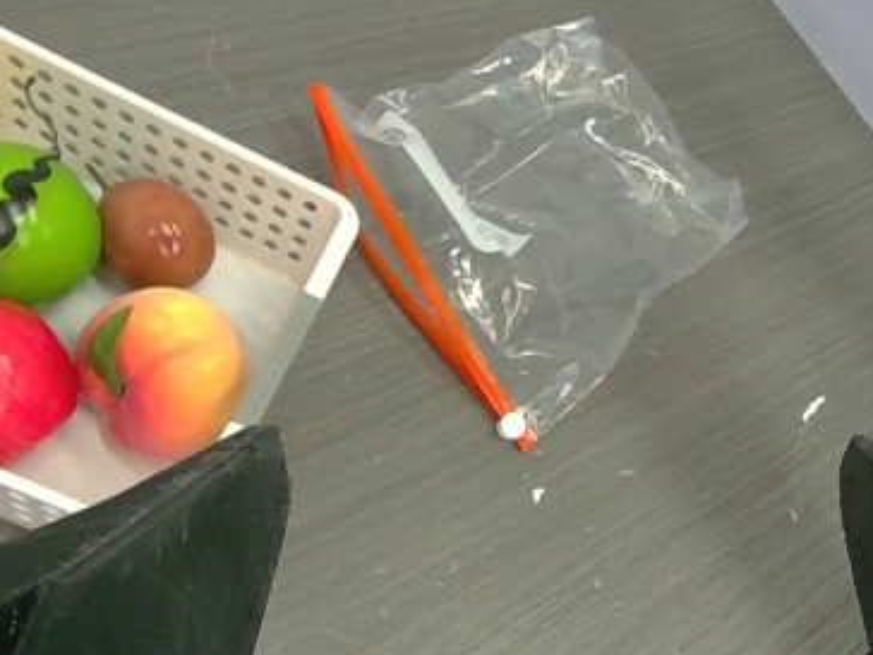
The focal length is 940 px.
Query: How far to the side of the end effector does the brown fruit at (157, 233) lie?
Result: 216 millimetres left
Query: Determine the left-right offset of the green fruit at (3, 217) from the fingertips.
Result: 259 millimetres left
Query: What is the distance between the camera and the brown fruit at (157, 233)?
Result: 484 millimetres
